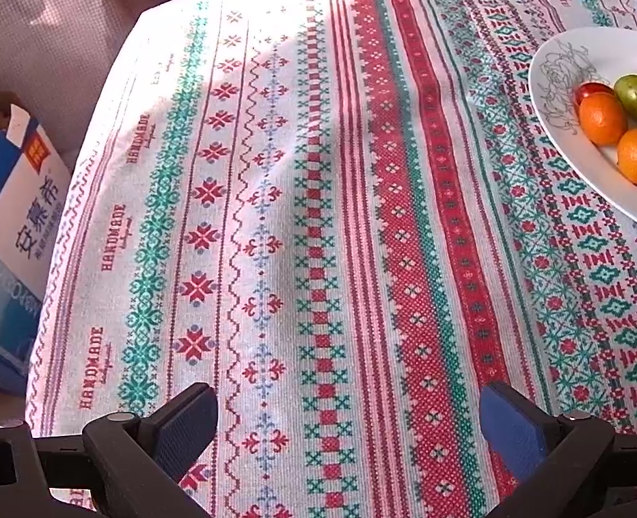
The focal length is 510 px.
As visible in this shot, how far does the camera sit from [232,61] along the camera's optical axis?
0.328 meters

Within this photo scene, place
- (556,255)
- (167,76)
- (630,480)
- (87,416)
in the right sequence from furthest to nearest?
(167,76) → (556,255) → (87,416) → (630,480)

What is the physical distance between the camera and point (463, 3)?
1.135ft

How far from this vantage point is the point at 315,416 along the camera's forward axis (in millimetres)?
196

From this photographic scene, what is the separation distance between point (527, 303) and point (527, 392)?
0.141 ft

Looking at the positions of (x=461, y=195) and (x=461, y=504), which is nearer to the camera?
(x=461, y=504)

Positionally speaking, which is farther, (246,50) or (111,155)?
(246,50)

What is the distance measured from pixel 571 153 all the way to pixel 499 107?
5.6 centimetres

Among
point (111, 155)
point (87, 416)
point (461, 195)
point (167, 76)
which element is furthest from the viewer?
point (167, 76)

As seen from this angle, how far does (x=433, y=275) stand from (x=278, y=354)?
78 mm

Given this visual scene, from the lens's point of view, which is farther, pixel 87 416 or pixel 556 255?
pixel 556 255

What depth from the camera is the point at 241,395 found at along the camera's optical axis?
0.203 meters

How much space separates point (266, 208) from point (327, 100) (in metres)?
0.088

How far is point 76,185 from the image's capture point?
28.0 centimetres

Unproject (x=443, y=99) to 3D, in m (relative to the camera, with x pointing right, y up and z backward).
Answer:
(0.073, 0.095, -0.287)

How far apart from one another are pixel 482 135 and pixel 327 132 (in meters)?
0.086

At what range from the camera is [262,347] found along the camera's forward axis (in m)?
0.213

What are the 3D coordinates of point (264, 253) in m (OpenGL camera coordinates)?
(-0.025, 0.003, -0.235)

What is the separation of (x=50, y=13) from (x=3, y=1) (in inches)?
2.19

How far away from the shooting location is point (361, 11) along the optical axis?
34.3 centimetres

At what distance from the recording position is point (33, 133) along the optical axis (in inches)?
18.22

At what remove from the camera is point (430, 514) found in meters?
0.169

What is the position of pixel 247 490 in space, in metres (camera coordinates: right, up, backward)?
(-0.028, -0.088, -0.180)
